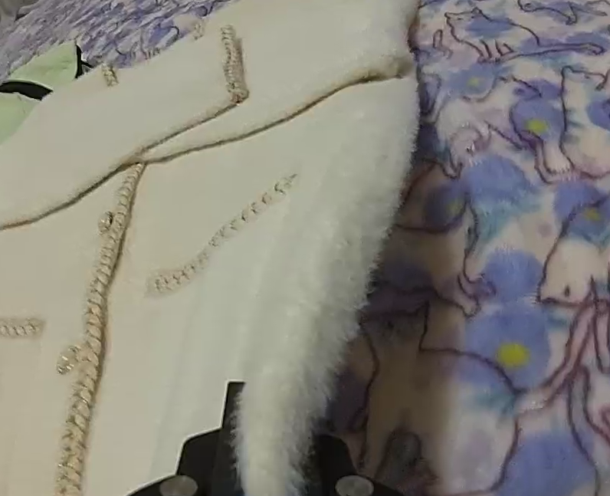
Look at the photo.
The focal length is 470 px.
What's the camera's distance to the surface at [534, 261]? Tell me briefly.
22.3 cm, roughly.

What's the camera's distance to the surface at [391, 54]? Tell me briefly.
35.8 cm, roughly.

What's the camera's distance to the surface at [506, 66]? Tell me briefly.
32.7 cm, roughly.

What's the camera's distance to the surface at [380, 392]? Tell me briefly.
21.6 cm, roughly.

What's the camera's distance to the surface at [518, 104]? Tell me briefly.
29.9 cm, roughly.

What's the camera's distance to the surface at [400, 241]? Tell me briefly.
26.7 cm, roughly.

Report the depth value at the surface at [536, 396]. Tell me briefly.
The camera is 18.4 cm from the surface at [536, 396].

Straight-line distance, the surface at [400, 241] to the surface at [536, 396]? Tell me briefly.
I get 11.8 cm.

